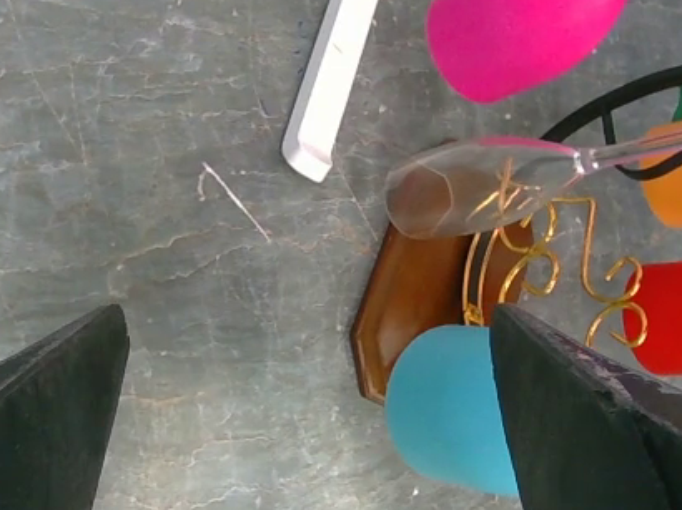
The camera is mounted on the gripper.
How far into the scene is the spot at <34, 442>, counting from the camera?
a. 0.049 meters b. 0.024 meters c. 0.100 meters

c.

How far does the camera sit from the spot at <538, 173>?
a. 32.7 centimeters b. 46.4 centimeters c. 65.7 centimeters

a.

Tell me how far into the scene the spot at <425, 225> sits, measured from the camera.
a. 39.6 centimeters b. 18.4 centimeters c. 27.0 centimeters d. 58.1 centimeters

a.

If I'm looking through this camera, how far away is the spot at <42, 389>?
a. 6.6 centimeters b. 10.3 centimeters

b.

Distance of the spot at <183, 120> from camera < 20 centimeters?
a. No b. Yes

a.

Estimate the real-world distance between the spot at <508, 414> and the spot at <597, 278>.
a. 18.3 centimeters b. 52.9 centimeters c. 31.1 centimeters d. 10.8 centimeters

b.

